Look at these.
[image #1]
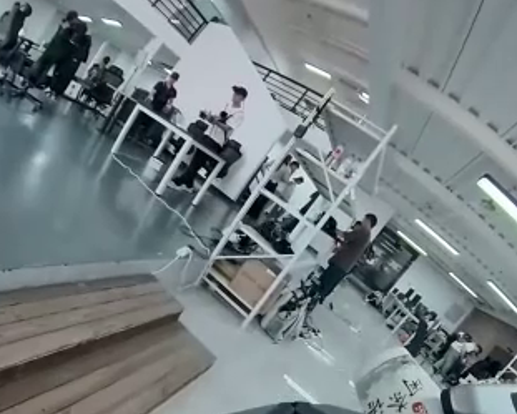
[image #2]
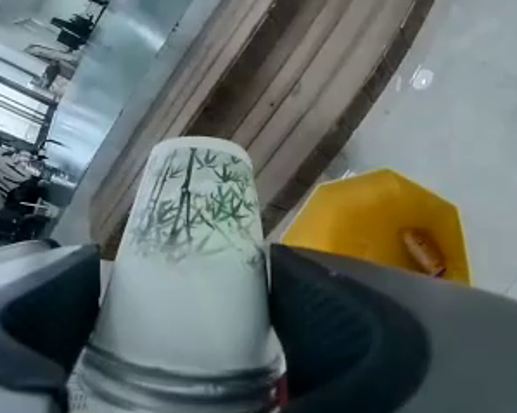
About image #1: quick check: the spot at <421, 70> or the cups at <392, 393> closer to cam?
cups at <392, 393>

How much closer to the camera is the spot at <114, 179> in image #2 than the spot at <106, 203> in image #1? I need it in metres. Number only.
0.91

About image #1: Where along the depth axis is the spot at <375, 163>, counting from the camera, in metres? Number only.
2.27

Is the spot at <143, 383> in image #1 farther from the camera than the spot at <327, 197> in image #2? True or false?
True

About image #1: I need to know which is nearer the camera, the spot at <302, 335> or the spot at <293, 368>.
spot at <293, 368>

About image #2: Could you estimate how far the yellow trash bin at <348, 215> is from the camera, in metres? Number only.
0.43

